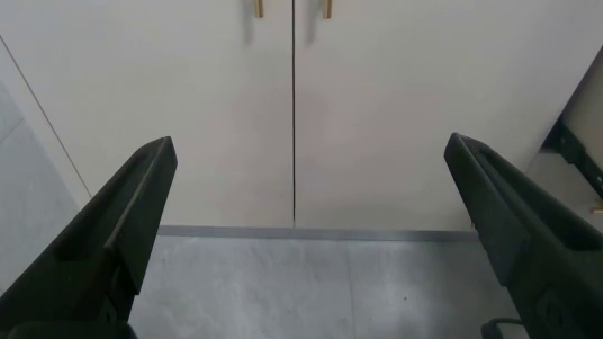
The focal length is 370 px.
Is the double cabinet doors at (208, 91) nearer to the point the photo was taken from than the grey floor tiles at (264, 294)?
Yes

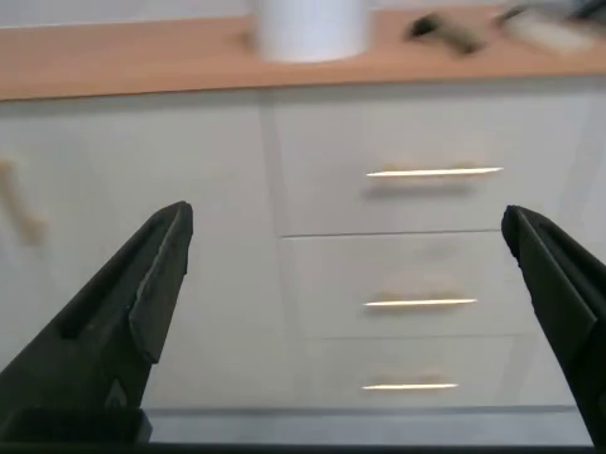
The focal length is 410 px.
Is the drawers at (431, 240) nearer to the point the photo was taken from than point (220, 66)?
No

